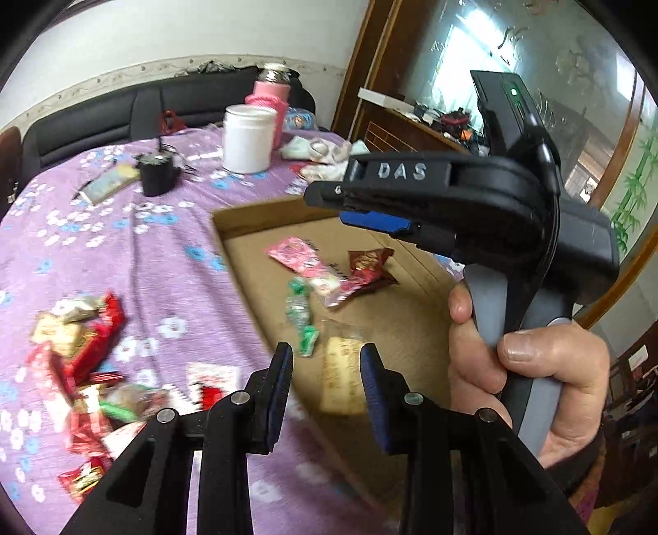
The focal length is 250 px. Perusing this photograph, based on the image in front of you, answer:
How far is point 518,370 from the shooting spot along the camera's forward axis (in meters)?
0.076

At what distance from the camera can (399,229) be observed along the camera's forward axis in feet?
0.572

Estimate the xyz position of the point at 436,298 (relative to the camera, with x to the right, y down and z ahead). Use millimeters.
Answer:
(133, 18, 280)

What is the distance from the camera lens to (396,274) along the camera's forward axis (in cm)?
29.6

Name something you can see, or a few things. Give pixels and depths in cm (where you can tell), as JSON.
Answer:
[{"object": "card", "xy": [109, 182]}, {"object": "black cup", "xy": [156, 174], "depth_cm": 27.4}, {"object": "dark red packet", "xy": [370, 263], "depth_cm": 25.7}, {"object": "green-wrapped candy", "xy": [302, 313], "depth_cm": 20.9}, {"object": "shallow cardboard box", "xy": [255, 222], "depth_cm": 27.4}, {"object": "dark sofa", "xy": [103, 119]}]

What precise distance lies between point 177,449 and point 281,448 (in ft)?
0.379

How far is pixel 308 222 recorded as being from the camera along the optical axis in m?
0.321

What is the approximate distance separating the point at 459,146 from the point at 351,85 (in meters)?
0.909

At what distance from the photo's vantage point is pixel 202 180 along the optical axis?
0.338m

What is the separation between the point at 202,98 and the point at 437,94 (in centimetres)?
121.6

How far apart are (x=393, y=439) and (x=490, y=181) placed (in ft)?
0.276

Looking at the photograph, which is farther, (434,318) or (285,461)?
(434,318)

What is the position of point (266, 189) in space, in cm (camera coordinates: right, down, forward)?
(-8.8, -14.1, 35.2)

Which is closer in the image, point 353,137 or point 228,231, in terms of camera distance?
point 228,231

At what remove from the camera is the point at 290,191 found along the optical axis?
36.2 centimetres

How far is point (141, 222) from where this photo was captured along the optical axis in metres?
0.249

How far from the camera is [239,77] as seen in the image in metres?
0.982

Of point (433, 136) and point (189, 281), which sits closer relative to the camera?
point (189, 281)
